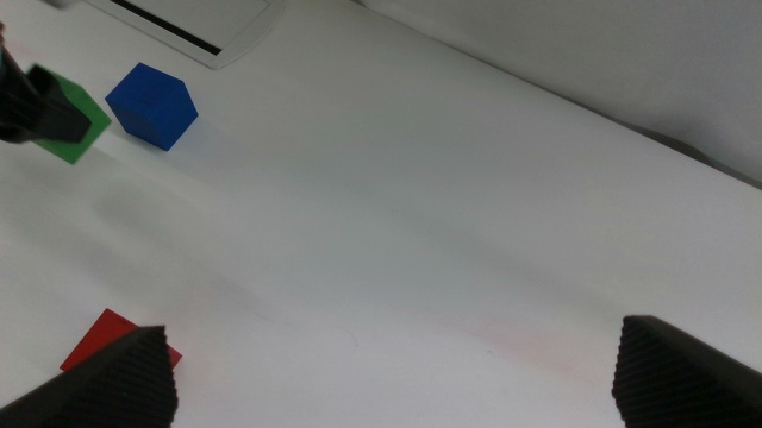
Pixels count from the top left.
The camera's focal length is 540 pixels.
**Question:** Gripper-to-blue cube alignment offset, please. Give it in mm.
**Answer:** left by 213, up by 2

**Question:** If the end effector travels 800 millimetres straight along where it's pointed, does it stop short of the blue cube? True or false?
**Answer:** false

